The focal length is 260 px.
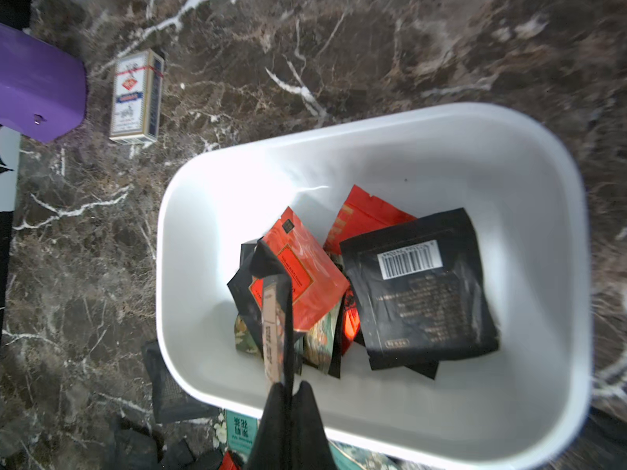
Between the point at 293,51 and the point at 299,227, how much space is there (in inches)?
5.96

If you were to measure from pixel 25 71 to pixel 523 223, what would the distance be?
490 mm

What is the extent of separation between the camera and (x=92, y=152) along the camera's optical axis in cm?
32.1

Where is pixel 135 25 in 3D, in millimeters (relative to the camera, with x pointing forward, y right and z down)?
(305, -218, -239)

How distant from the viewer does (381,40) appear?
0.214 metres

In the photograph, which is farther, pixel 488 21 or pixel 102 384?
pixel 102 384

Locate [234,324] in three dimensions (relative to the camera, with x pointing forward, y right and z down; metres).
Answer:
(0.237, -0.075, 0.078)

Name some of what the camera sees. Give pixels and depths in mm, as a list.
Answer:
- barcode (410, 259): 175 mm
- tan tea bag (271, 326): 95 mm
- orange-red sachet (300, 272): 197 mm

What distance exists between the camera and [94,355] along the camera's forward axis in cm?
30.3

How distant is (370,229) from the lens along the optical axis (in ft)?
0.617

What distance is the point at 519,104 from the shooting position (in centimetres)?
18.6

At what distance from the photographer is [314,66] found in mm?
230

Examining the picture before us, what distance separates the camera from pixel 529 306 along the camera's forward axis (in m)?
0.153

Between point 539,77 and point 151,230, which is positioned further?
point 151,230

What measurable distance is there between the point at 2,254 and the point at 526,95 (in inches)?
27.55

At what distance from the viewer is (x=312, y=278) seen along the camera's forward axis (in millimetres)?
193

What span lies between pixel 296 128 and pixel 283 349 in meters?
0.189
